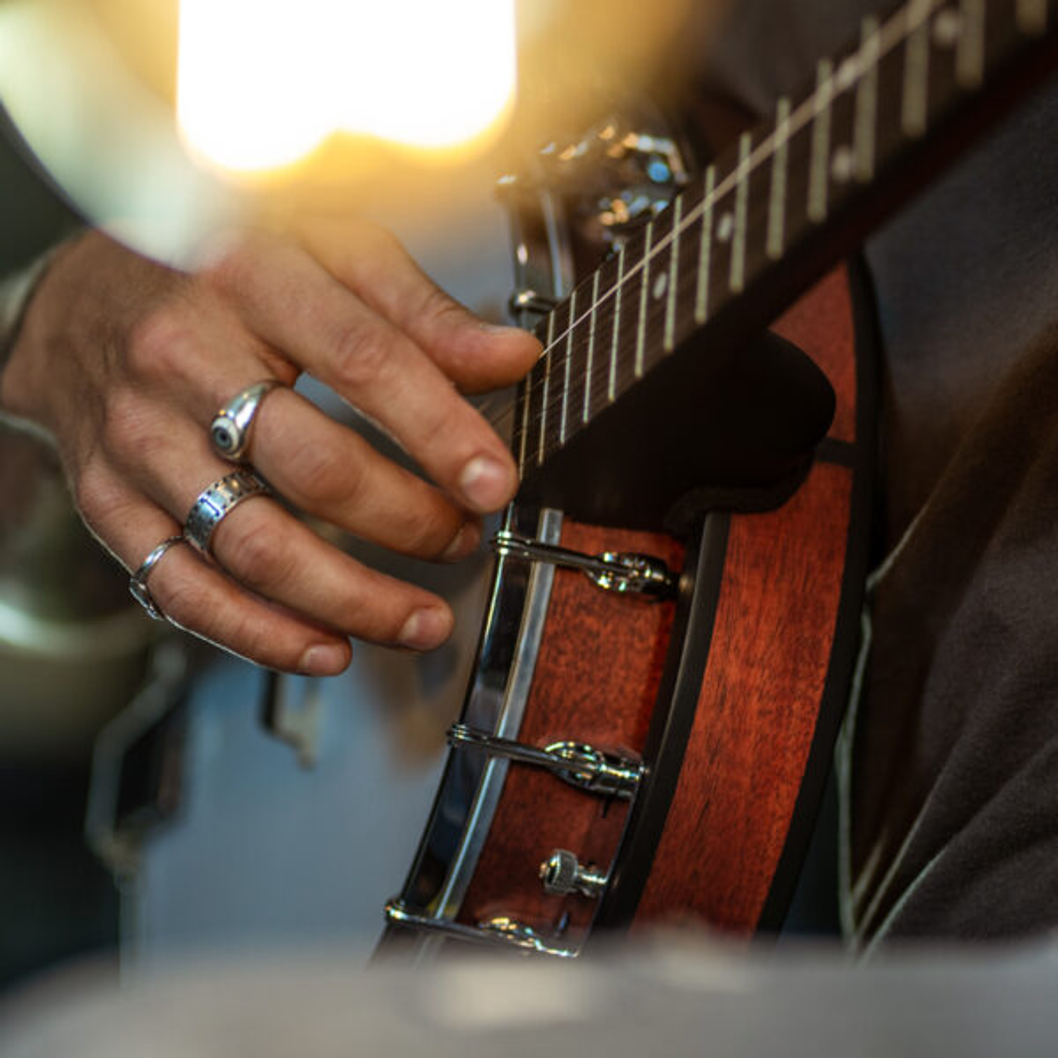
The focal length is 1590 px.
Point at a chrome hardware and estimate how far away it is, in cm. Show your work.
Pixel: (559, 760)
Opposite edges: (448, 732), (639, 782)
Span in pixels = √((639 - 448)² + (782 - 732)²) = 197 px
True span ≈ 5.6 cm
Distance = focal length × true span / span in pixels = 1590 × 5.6 / 197 = 45.2 cm
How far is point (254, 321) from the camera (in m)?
0.46
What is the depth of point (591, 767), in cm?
45.1
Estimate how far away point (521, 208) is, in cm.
53.4
